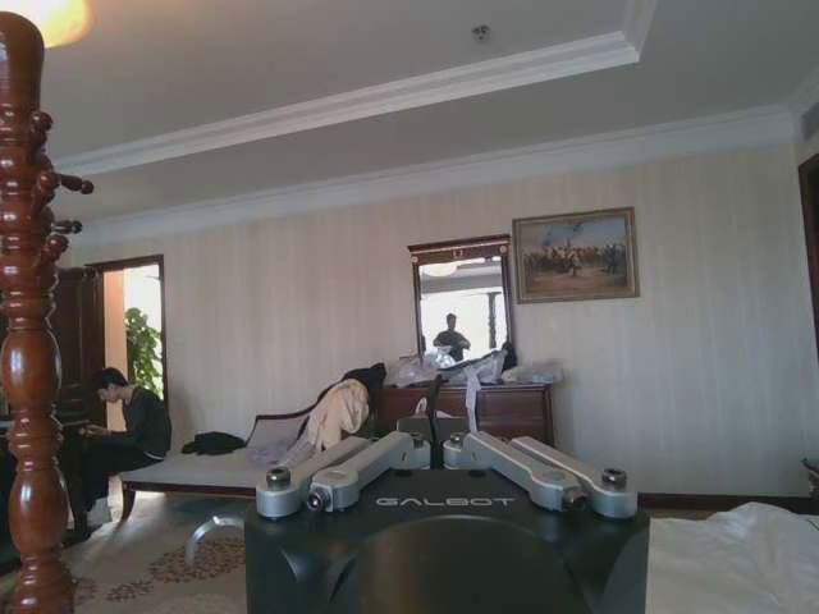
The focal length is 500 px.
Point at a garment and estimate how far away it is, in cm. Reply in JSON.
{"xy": [146, 416], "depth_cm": 367.6}
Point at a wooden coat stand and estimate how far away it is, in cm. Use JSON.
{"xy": [32, 239], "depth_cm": 84.8}
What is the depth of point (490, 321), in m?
3.62
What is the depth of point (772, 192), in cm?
314.3
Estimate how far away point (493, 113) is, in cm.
299.9
